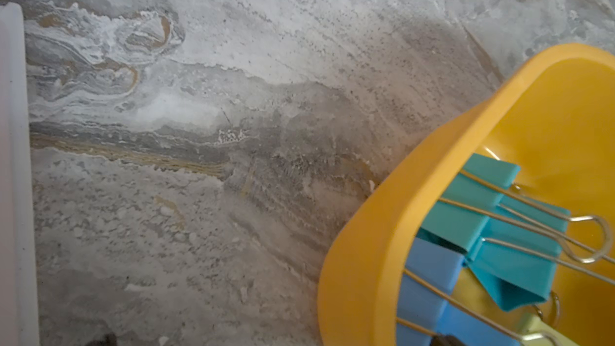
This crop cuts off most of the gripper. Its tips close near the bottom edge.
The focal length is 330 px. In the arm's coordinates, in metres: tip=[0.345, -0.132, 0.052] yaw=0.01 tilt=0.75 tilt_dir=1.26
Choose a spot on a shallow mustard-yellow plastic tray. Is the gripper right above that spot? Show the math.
Shallow mustard-yellow plastic tray: pixel (576, 119)
Where the gripper would land: (246, 316)
Gap right in the picture ~ 0.126 m
Gap up in the picture ~ 0.073 m
Picture right, in the arm's axes = (cos(yaw), sin(yaw)) = (cos(0.01), sin(0.01)) = (1.000, 0.010)
Picture up, in the arm's axes = (-sin(yaw), cos(yaw)) = (-0.010, 1.000)
Move = gap right * picture right + gap up * picture up = 0.126 * (1.000, 0.010) + 0.073 * (-0.010, 1.000) = (0.125, 0.074) m
Target = tip + move = (0.345, -0.132) + (0.125, 0.074) = (0.470, -0.058) m
Distance to move = sqrt(0.125**2 + 0.074**2) = 0.145 m
Lined up (within 0.02 m)? 0.145 >= 0.02, so no
